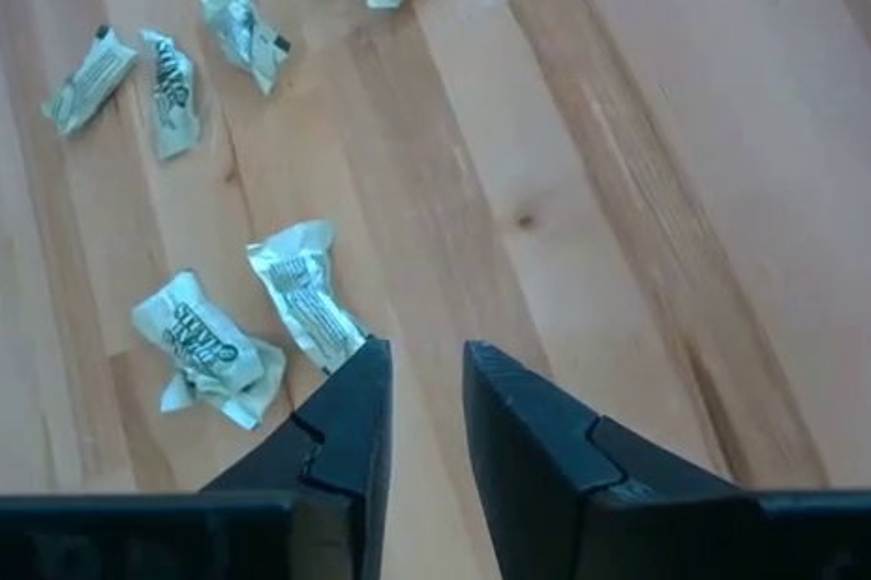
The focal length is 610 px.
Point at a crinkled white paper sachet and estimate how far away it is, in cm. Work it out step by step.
Location: (87, 91)
Opposite edges: (57, 127), (119, 44)
Span in the image = sqrt((119 - 57)^2 + (127 - 44)^2) = 104 px
True span: about 4.7 cm
Distance from the camera = focal length * true span / span in the image = 610 * 4.7 / 104 = 27.6 cm
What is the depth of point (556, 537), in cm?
6.9
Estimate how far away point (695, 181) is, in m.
0.179
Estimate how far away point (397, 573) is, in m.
0.204
